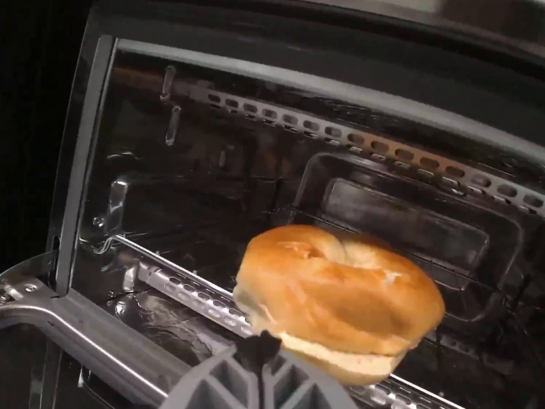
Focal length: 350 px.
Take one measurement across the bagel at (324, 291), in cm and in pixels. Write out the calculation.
Actual size: about 8.0 cm
Endpoints: (247, 246), (417, 345)
Apparent size = sqrt((417 - 247)^2 + (345 - 246)^2) = 197 px
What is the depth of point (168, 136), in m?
0.242
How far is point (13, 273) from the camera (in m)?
0.199
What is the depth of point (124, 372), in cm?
17.5
